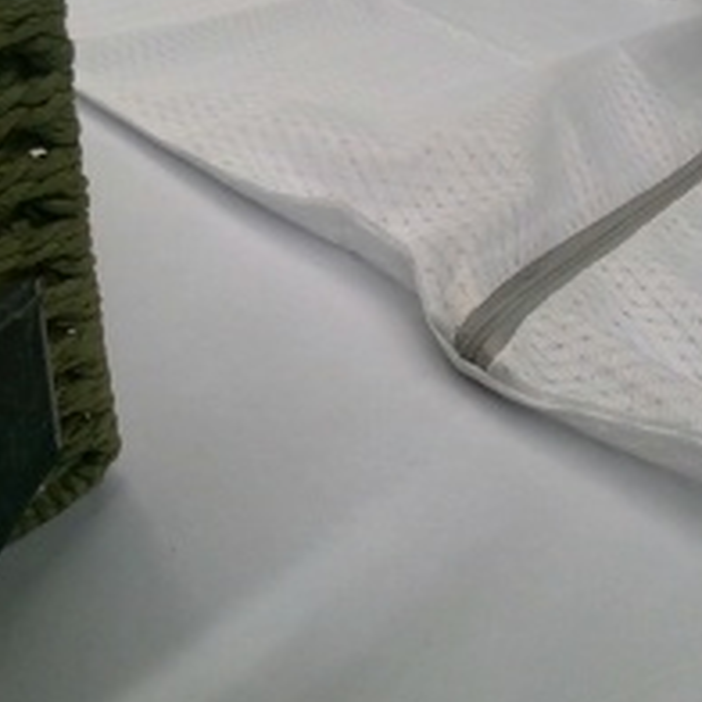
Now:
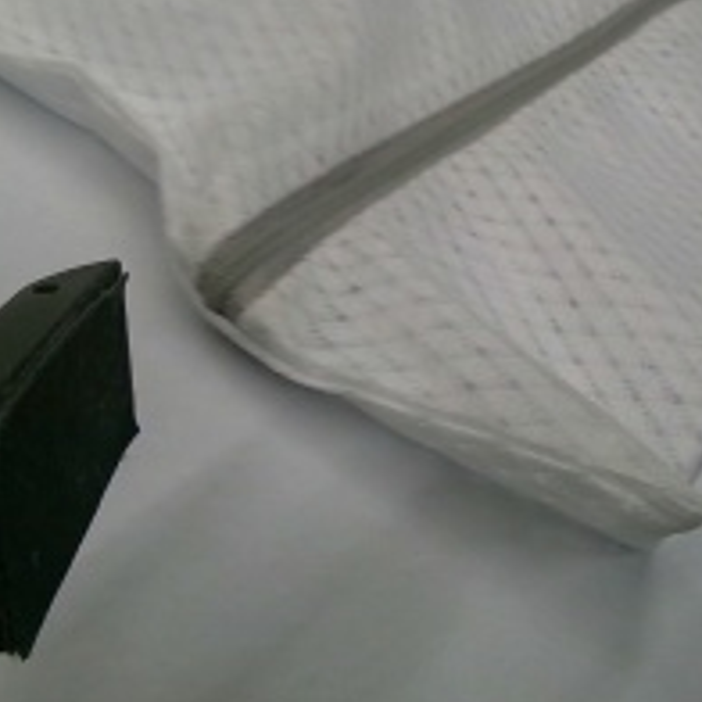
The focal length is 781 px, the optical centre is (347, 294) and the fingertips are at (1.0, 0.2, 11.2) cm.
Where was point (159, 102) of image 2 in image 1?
[391, 225]
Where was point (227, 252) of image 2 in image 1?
[475, 320]
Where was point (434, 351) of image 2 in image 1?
[629, 381]
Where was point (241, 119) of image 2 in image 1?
[467, 233]
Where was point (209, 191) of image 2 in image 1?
[457, 280]
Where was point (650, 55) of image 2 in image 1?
out of view
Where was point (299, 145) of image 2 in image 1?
[503, 250]
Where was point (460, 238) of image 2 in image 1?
[617, 316]
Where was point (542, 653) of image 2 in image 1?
out of view
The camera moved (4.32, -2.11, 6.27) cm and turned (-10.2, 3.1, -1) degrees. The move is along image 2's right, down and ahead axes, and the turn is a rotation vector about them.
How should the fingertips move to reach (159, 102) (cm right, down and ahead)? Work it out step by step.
Match in image 1: (391, 225)
Lens distortion: small
With the camera's turn undone = (391, 225) rotated by (10.2, -3.1, 1) degrees = (352, 82)
Disparity in x = 352 - 159 = 193 px
Pixels from centre = 352 - 347 = 5 px
Depth = (focal length * move right - pixels from centre * move ahead) / disparity = (781 * 4.32 - 5 * 6.27) / 193 = (3373.92 - 31.35) / 193 = 3342.57 / 193 = 17.3 cm
Right of the camera = (x - centre x) * depth / focal length = (159 - 347) * 17.3 / 781 = -4.2 cm
Down from the camera = (y - centre y) * depth / focal length = (102 - 294) * 17.3 / 781 = -4.3 cm
From the fingertips = (right, down, depth) - fingertips = (-4.2, -4.3, 17.3) - (1.0, 0.2, 11.2) = (-5.2, -4.5, 6.1) cm
Would the fingertips close on that exact spot? no
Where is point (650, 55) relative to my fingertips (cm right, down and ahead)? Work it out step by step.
Match in image 1: out of view, so can't triangulate
Depth by eye ≈ 23.6 cm
Right of the camera = (x - centre x) * depth / focal length = (650 - 347) * 23.6 / 781 = 9.2 cm
Down from the camera = (y - centre y) * depth / focal length = (55 - 294) * 23.6 / 781 = -7.2 cm
From the fingertips = (right, down, depth) - fingertips = (9.2, -7.2, 23.6) - (1.0, 0.2, 11.2) = (8.2, -7.4, 12.4) cm
Would the fingertips close on that exact spot? no
